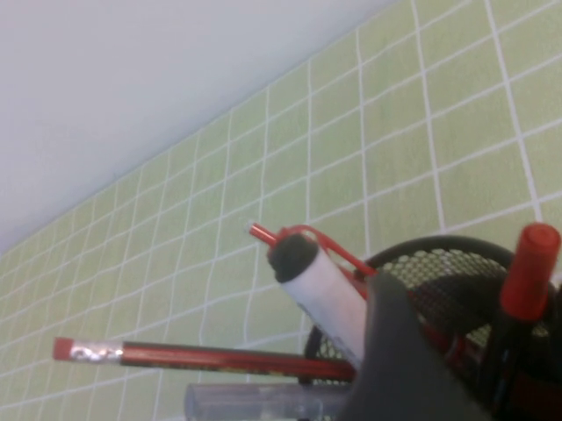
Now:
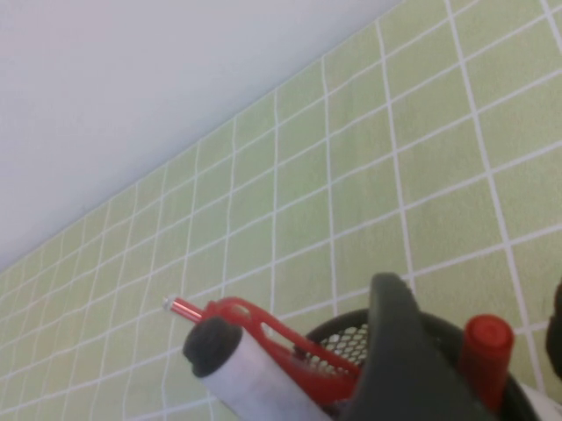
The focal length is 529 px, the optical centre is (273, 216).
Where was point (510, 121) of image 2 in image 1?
[541, 89]
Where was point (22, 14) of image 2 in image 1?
out of view
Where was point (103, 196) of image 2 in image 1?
[135, 162]
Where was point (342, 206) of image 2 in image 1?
[375, 169]
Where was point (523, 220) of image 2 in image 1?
[551, 179]
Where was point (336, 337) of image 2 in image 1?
[389, 265]
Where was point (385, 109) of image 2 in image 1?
[419, 78]
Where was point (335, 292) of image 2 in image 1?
[369, 248]
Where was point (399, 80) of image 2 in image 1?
[433, 50]
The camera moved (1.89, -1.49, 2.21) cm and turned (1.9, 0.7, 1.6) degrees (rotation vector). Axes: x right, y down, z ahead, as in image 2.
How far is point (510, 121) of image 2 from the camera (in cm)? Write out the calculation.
Match in image 1: (541, 89)
Lens distortion: small
Corrected for the turn = (541, 89) rotated by (-1.9, -0.7, -1.6) degrees = (528, 101)
Parallax in y = 101 − 121 = -20 px
Pixels from centre = 101 − 216 = -115 px
Depth = (focal length × move down − pixels from centre × move ahead) ÷ parallax = (529 × (-1.49) − (-115) × 2.21) ÷ (-20) = (-788.21 − (-254.15)) ÷ (-20) = -534.06 ÷ (-20) = 26.7 cm
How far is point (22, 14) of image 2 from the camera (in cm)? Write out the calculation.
Match in image 1: out of view, so can't triangulate
Depth by eye ≈ 38.6 cm
